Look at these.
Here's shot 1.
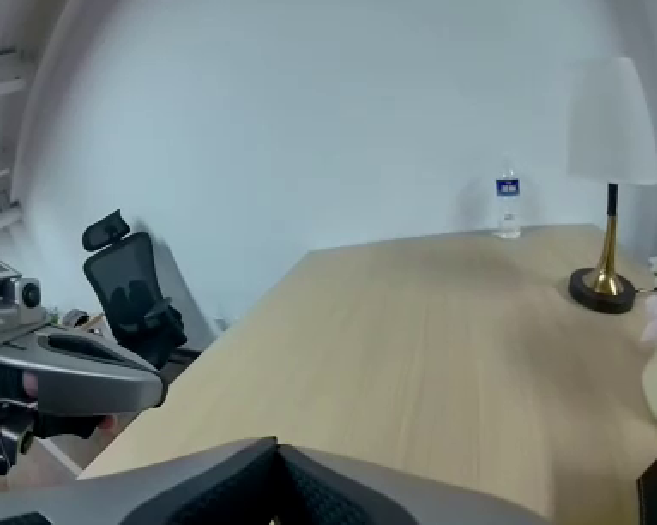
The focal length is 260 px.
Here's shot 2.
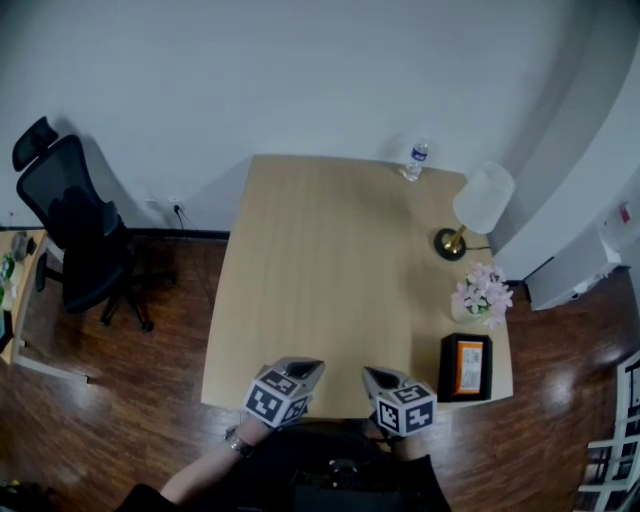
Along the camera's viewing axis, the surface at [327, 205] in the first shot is 0.926 metres out.
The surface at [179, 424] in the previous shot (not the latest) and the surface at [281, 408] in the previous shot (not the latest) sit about 0.179 metres from each other.
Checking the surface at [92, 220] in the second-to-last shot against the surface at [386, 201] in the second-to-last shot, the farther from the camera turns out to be the surface at [92, 220] in the second-to-last shot.
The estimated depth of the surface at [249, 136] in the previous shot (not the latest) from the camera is 0.929 metres.
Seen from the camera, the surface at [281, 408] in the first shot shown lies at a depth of 0.320 metres.
